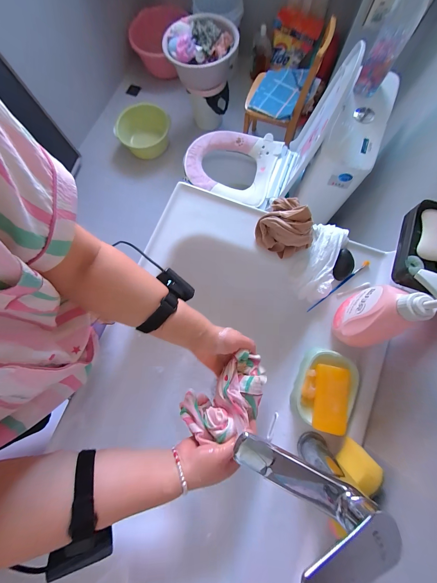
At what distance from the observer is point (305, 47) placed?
1.428 metres

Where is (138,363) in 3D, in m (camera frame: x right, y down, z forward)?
(-0.183, 0.164, 0.504)

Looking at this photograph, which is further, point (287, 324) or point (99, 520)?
point (287, 324)

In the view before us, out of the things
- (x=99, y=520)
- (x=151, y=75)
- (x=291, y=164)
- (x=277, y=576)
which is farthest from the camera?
(x=151, y=75)

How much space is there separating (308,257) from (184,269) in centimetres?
26.7

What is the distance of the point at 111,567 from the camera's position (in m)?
0.374

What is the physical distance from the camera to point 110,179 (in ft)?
5.507

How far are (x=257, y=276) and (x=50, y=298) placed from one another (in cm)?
38.5

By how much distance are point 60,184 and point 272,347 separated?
49.4cm

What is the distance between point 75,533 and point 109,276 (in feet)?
1.007

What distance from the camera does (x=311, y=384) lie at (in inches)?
15.15

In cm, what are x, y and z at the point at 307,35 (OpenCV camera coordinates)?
(55.4, -159.1, 137.2)

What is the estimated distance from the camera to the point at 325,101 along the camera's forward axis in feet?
2.632

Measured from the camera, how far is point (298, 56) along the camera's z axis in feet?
4.961

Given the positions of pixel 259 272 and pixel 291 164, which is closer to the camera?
pixel 259 272

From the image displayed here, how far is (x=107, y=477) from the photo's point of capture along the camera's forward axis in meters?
0.291

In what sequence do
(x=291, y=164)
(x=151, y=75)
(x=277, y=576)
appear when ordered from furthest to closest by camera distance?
(x=151, y=75) → (x=291, y=164) → (x=277, y=576)

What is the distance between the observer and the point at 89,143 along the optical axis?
156.7 centimetres

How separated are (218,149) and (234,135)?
9.6cm

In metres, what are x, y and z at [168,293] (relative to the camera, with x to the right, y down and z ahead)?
(-0.081, 0.004, 0.360)

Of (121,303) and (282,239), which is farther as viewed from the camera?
(282,239)

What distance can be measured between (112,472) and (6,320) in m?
0.237

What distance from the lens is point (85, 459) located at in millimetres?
304
